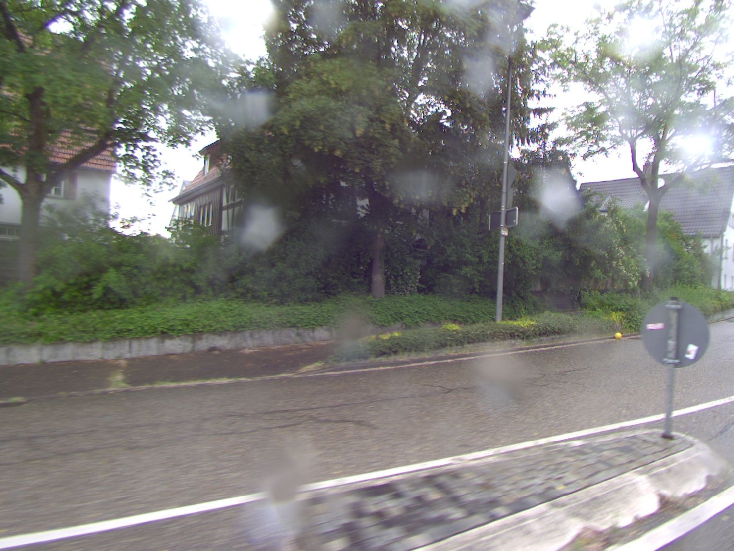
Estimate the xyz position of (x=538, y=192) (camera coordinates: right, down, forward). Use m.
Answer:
(6.00, -2.80, 16.66)

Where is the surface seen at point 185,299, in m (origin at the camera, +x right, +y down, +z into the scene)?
(-4.36, 0.55, 12.11)

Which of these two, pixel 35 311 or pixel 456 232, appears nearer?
pixel 35 311

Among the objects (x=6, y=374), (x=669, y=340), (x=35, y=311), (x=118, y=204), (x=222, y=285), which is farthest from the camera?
(x=222, y=285)

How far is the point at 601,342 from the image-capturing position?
12.2 meters

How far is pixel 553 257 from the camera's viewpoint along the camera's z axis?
1640 centimetres

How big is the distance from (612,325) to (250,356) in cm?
1059

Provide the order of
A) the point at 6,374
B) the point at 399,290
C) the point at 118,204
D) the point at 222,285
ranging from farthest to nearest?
1. the point at 399,290
2. the point at 222,285
3. the point at 118,204
4. the point at 6,374

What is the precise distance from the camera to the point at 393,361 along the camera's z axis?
981 cm

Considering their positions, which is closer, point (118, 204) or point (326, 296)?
point (118, 204)

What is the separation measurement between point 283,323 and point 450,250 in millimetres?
6258

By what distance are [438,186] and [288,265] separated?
13.9ft

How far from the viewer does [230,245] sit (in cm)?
1241

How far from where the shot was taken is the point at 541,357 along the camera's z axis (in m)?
9.90

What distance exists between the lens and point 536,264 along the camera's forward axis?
16913mm

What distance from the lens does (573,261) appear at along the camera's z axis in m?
18.8

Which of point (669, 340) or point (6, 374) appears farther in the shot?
point (6, 374)

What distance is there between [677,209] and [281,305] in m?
33.5

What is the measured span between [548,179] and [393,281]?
286 inches

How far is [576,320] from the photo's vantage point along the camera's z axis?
13.4m

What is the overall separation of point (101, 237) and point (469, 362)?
874 cm

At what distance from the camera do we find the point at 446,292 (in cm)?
1583

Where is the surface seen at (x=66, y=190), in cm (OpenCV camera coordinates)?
(-1243, -339, 2118)
